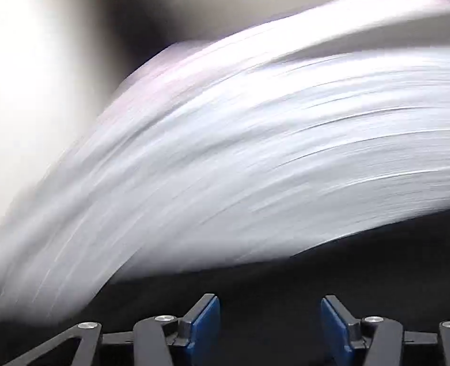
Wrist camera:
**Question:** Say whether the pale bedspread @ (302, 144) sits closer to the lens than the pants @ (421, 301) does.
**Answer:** no

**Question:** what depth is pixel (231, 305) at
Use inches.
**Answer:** 9.5

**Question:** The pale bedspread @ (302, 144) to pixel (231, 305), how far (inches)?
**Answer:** 8.5

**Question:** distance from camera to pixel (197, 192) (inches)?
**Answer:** 16.4

